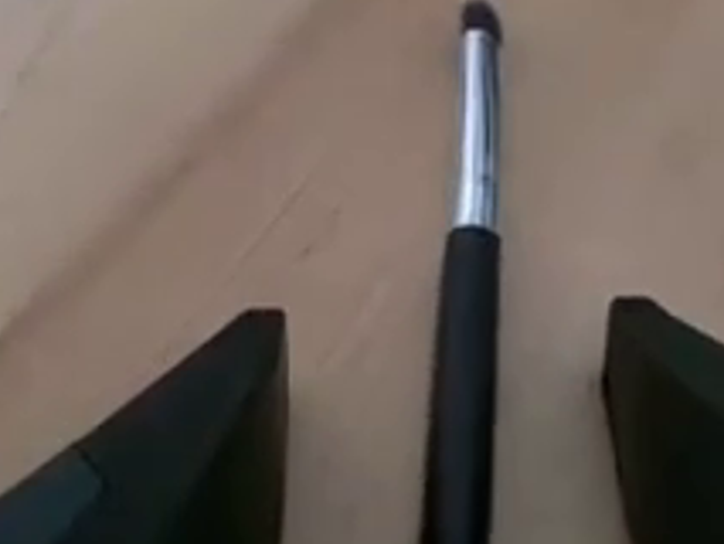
From the viewpoint of this photo, the silver ferrule near x=477, y=144 is twelve centimetres away.
The vector from the spot at x=375, y=120 to the spot at x=667, y=314 has a length of four centimetres.
The camera sees the spot at x=198, y=127 at a depth of twelve centimetres.
The silver ferrule near x=477, y=144 and the spot at x=185, y=164 sit about three centimetres from each other.
The 3D distance between the spot at x=28, y=249 and the spot at x=198, y=127 comes to two centimetres.
